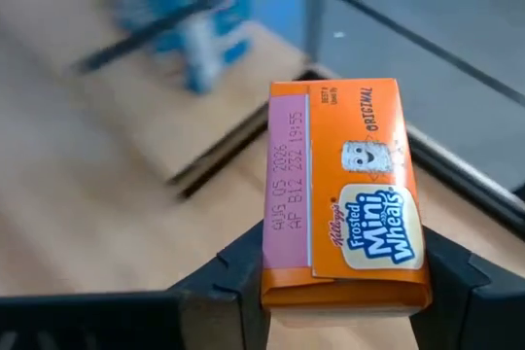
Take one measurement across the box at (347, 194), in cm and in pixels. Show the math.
True size ≈ 4.1 cm
Edges: (267, 193), (416, 196)
Size in the image = √((416 - 267)² + (196 - 193)²) = 149 px
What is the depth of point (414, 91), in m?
1.44
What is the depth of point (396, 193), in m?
0.08
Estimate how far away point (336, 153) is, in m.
0.09
